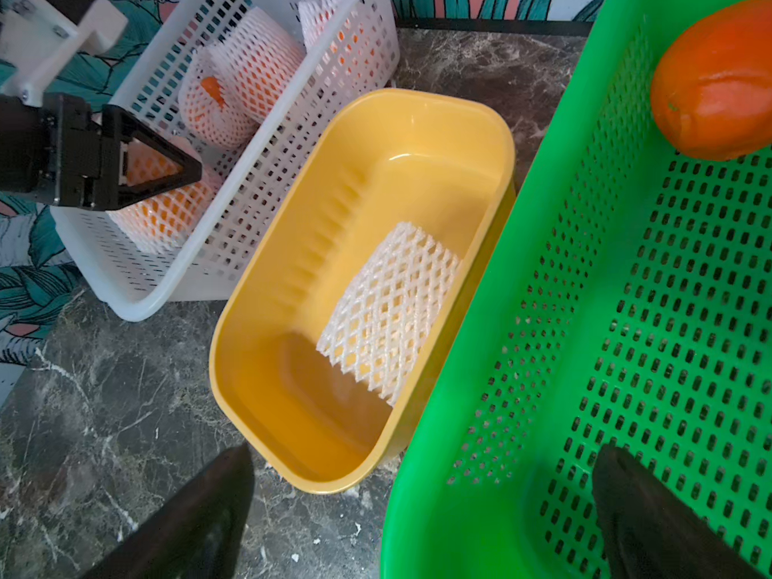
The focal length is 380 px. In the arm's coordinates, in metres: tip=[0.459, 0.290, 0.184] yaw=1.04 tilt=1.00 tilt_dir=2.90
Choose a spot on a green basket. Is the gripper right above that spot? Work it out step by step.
Green basket: at (766, 368)
Spot straight below the gripper: (526, 461)
Offset right in the image ≈ 0.123 m
Offset up in the image ≈ 0.041 m
Image right, in the arm's axes = (cos(yaw), sin(yaw)) = (cos(1.04), sin(1.04)) = (0.506, 0.862)
Image up, in the arm's axes = (-sin(yaw), cos(yaw)) = (-0.862, 0.506)
Move = offset right × image right + offset up × image up = 0.123 × (0.506, 0.862) + 0.041 × (-0.862, 0.506) = (0.027, 0.127) m
Goal = tip + move = (0.459, 0.290) + (0.027, 0.127) = (0.486, 0.417) m
Distance to move = √(0.027² + 0.127²) = 0.130 m
Lined up (within 0.02 m)? 0.130 ≥ 0.02, so no
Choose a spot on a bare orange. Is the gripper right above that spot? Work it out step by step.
Bare orange: at (744, 74)
Spot straight below the gripper: (526, 461)
Offset right in the image ≈ 0.134 m
Offset up in the image ≈ 0.157 m
Image right, in the arm's axes = (cos(yaw), sin(yaw)) = (cos(1.04), sin(1.04)) = (0.506, 0.862)
Image up, in the arm's axes = (-sin(yaw), cos(yaw)) = (-0.862, 0.506)
Move = offset right × image right + offset up × image up = 0.134 × (0.506, 0.862) + 0.157 × (-0.862, 0.506) = (-0.068, 0.195) m
Goal = tip + move = (0.459, 0.290) + (-0.068, 0.195) = (0.391, 0.485) m
Distance to move = √((-0.068)² + 0.195²) = 0.207 m
Lined up (within 0.02 m)? 0.207 ≥ 0.02, so no
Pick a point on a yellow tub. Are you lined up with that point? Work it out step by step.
Yellow tub: at (410, 131)
Spot straight below the gripper: (526, 461)
Offset right in the image ≈ -0.064 m
Offset up in the image ≈ 0.225 m
Image right, in the arm's axes = (cos(yaw), sin(yaw)) = (cos(1.04), sin(1.04)) = (0.506, 0.862)
Image up, in the arm's axes = (-sin(yaw), cos(yaw)) = (-0.862, 0.506)
Move = offset right × image right + offset up × image up = -0.064 × (0.506, 0.862) + 0.225 × (-0.862, 0.506) = (-0.226, 0.059) m
Goal = tip + move = (0.459, 0.290) + (-0.226, 0.059) = (0.233, 0.349) m
Distance to move = √((-0.226)² + 0.059²) = 0.234 m
Lined up (within 0.02 m)? 0.234 ≥ 0.02, so no
